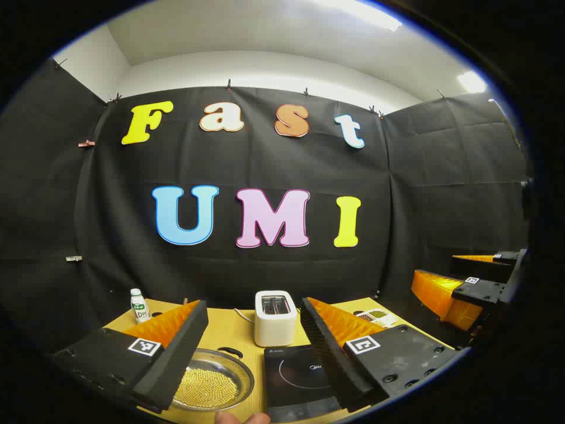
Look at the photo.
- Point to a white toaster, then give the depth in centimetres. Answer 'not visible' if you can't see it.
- (276, 318), 46.0 centimeters
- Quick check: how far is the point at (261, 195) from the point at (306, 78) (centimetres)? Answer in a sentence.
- I get 105.3 centimeters.
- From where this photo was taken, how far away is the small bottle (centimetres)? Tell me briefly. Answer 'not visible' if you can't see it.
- About 42.1 centimeters.
